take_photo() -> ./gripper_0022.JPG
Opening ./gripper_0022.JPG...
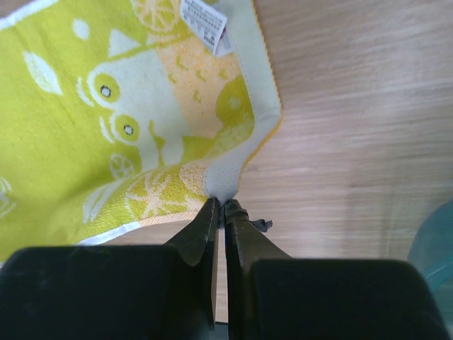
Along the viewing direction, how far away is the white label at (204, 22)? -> 17.9 centimeters.
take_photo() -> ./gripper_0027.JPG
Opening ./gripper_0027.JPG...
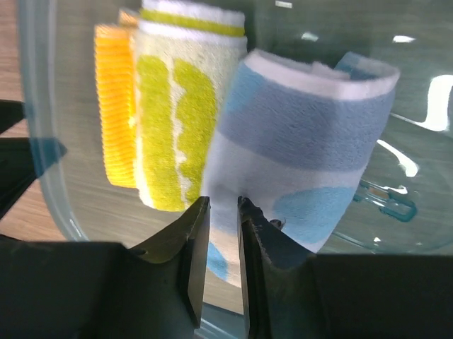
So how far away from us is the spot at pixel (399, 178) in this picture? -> Somewhere near 18.8 centimeters.
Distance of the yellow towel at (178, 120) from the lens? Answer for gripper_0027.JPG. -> 16.4 centimeters or so.
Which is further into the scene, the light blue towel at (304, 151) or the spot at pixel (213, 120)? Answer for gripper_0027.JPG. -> The spot at pixel (213, 120), it's more distant.
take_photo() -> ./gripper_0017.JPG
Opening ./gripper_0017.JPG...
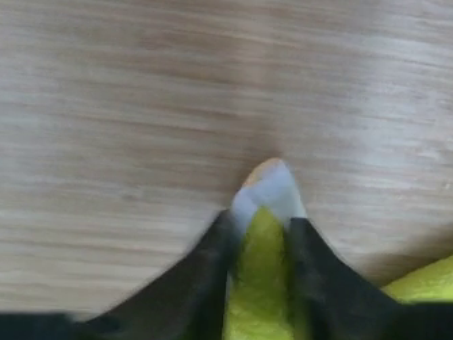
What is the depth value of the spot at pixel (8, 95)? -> 14.3 centimeters, roughly.
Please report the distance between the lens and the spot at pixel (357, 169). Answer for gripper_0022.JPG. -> Maybe 21.3 centimeters.
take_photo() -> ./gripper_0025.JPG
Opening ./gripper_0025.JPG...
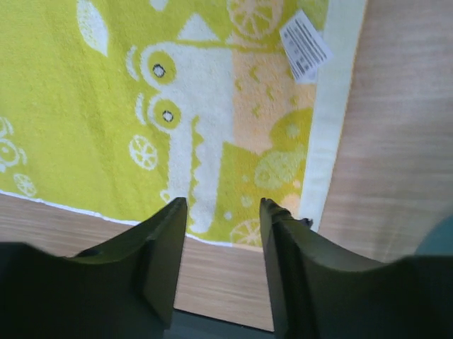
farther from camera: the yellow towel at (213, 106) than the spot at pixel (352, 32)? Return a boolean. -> True
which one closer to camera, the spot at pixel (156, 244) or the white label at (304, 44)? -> It's the spot at pixel (156, 244).
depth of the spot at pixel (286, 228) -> 9.9 centimeters or so.
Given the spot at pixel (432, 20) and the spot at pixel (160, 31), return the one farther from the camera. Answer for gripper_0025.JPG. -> The spot at pixel (160, 31) is farther.
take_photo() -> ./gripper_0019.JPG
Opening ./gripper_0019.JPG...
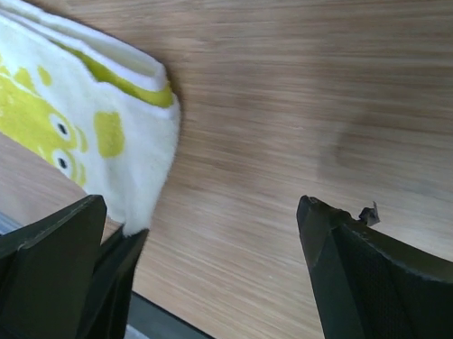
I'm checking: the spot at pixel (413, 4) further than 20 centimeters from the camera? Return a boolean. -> False
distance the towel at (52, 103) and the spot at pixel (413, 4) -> 21.3 centimeters
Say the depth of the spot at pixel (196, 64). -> The depth is 16.2 centimeters.
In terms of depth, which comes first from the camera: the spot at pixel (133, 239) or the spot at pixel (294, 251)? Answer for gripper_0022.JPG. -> The nearer one is the spot at pixel (294, 251).
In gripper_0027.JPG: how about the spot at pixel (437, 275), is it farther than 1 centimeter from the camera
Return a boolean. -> True
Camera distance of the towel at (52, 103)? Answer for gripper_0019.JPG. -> The camera is 22.9 centimeters from the towel at (52, 103).
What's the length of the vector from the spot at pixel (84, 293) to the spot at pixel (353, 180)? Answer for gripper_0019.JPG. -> Roughly 11.6 centimeters in a straight line.
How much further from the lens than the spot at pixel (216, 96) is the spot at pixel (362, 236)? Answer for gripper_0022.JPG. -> Depth difference is 3.9 centimeters.
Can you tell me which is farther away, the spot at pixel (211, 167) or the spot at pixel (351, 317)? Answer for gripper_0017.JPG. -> Looks like the spot at pixel (211, 167).
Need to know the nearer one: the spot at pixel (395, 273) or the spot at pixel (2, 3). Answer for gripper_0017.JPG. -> I'd say the spot at pixel (2, 3).
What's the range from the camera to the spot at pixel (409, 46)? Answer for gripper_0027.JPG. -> About 15.5 centimeters.
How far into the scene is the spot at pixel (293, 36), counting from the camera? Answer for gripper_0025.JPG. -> Maybe 16.6 centimeters.
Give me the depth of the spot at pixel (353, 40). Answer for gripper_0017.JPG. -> Roughly 13.6 centimeters.
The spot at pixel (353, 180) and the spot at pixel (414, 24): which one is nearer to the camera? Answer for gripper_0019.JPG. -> The spot at pixel (414, 24) is in front.
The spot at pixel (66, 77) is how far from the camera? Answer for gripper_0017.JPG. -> Roughly 14.1 centimeters.
